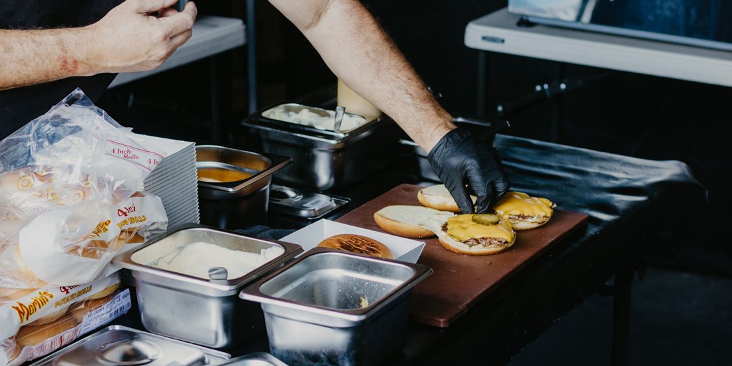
### For a 0.2 feet opening, is the metal bowl seen at column 197, row 294 narrow enough?
nope

### Quick one: depth of the black nitrile glove seen at column 469, row 170?
around 4.9 feet

### Grasp planning: width of the black nitrile glove seen at column 469, row 170?
around 0.3 feet

### Nearer to camera: the bottom bun seen at column 474, row 248, or the metal bowl seen at column 197, row 294?
the metal bowl

### Counting whichever dimension is longest, which is bigger, the top bun seen at column 358, row 245 or the metal bowl seen at column 197, row 294?
the metal bowl

### Can you estimate how long the bottom bun seen at column 474, row 248 is?
around 0.3 feet

